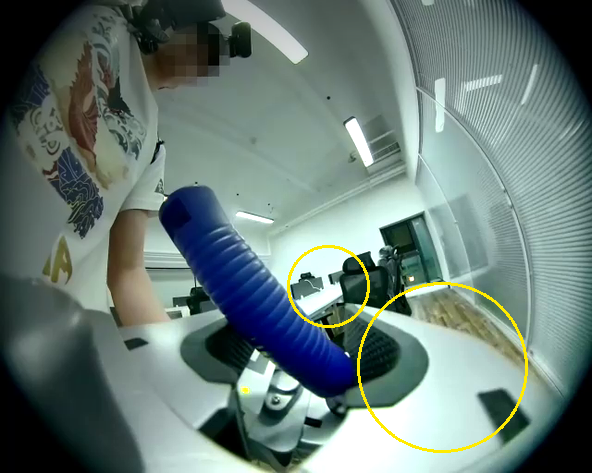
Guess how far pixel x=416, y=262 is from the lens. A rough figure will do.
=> About 2.9m.
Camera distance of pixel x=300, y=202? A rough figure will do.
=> About 4.6m.
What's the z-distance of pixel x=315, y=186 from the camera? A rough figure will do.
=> About 4.0m.
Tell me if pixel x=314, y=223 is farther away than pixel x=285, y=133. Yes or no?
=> Yes.
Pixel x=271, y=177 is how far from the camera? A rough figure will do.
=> About 3.3m.
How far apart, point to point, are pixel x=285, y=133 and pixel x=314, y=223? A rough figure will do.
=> About 2.7m.
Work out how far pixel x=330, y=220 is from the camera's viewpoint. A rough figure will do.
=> About 4.2m.
